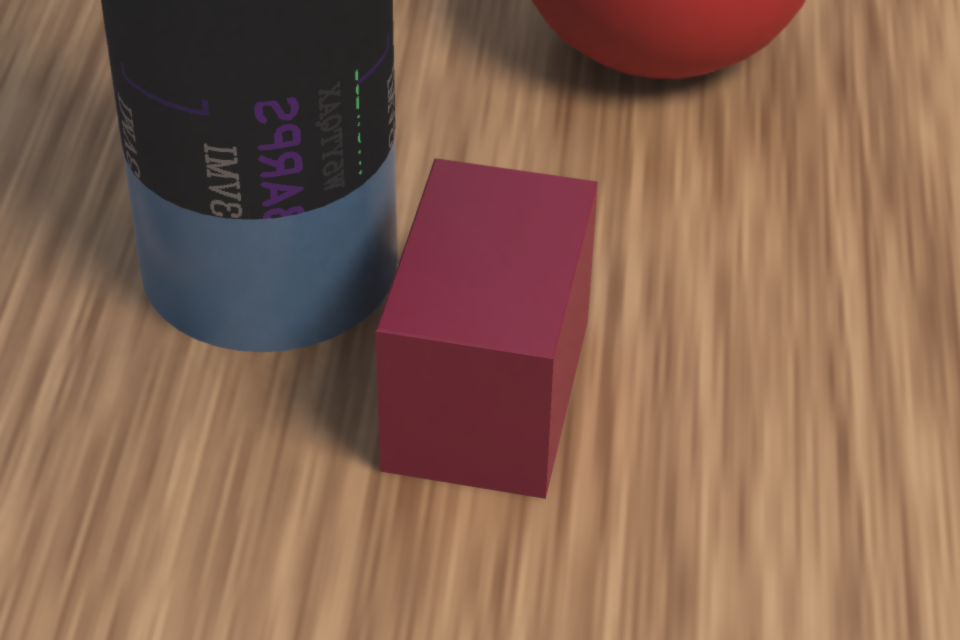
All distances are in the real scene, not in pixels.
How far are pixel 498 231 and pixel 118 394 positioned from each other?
0.093 m

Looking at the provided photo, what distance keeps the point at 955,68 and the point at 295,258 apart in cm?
19.7

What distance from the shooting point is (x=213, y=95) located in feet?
1.330

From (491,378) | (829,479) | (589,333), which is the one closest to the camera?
(491,378)

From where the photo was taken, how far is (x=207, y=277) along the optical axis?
443 millimetres

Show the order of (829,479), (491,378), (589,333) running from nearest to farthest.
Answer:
1. (491,378)
2. (829,479)
3. (589,333)

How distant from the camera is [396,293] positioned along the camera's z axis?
409mm

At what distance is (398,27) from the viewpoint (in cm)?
54.3

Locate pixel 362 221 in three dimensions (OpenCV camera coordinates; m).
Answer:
(-0.026, -0.021, 0.444)

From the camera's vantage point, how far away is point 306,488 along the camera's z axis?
42.9 centimetres

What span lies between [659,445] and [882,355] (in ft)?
0.193

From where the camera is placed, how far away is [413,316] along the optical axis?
0.404m

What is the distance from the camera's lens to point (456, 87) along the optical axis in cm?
52.5

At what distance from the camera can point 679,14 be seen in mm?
487

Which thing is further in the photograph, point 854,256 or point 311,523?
point 854,256

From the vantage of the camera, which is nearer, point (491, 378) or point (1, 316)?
point (491, 378)

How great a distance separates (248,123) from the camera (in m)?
0.410

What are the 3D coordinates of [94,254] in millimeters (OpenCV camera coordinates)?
(-90, -15, 479)

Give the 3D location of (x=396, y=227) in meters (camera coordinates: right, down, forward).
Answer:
(-0.019, -0.021, 0.470)

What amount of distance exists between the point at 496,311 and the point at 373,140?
52 mm
